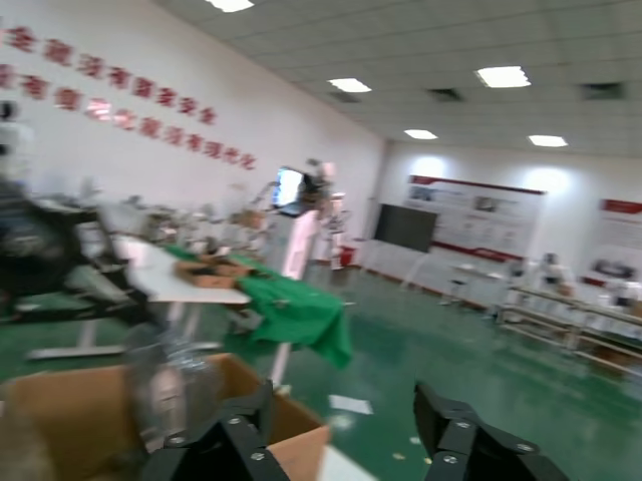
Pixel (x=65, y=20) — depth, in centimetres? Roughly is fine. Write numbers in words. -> Four hundred fifty-nine centimetres
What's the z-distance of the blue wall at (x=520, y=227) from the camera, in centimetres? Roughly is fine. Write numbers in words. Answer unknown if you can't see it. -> unknown
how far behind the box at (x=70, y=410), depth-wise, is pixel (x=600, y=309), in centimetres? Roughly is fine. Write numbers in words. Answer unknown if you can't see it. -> Four hundred seventy centimetres
